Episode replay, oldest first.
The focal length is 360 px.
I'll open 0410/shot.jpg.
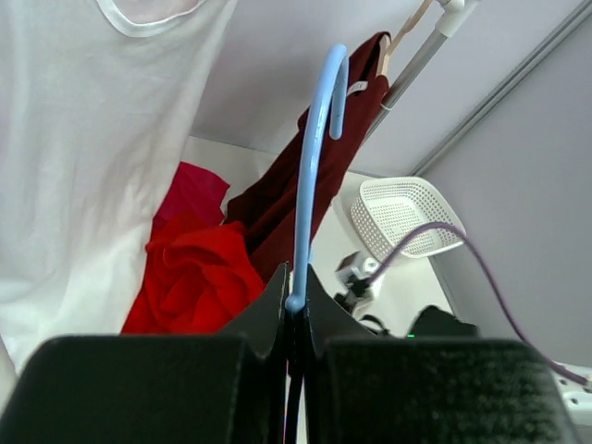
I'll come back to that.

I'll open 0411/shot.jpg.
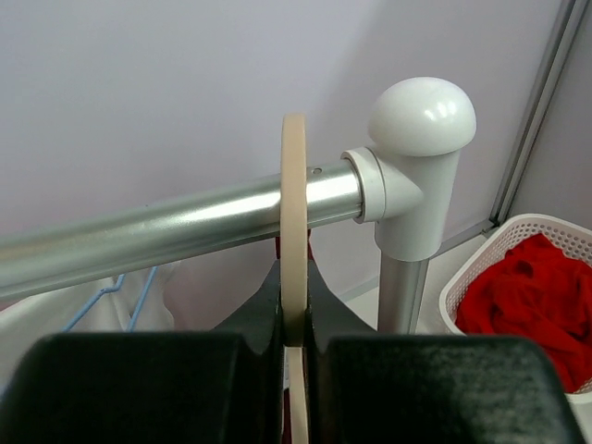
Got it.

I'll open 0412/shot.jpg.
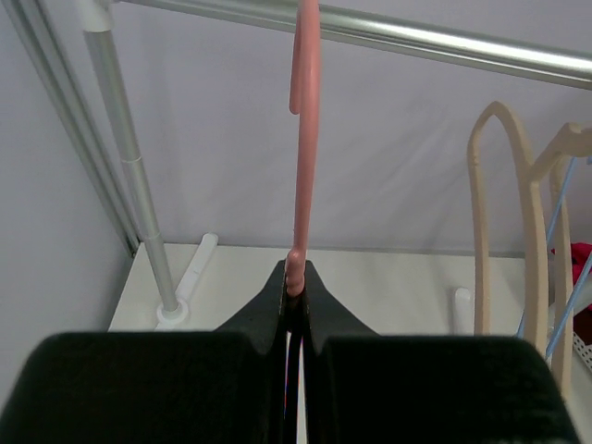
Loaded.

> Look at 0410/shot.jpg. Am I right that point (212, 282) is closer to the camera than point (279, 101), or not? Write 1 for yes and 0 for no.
1
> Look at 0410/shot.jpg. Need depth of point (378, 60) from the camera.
around 472 mm
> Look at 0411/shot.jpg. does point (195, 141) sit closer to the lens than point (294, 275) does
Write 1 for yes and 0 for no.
0
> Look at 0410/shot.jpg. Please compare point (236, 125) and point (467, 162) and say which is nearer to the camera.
point (236, 125)
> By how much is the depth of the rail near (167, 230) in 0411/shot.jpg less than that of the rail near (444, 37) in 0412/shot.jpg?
117 mm
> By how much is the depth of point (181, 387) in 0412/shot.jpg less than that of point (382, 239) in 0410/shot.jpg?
828 mm
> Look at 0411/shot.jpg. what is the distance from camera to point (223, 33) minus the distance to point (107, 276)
around 246 mm
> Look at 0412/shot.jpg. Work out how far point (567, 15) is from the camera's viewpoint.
around 451 mm
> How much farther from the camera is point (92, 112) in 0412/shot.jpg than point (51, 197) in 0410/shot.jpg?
130 mm
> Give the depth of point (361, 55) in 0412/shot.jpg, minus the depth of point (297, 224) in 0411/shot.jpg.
386 mm
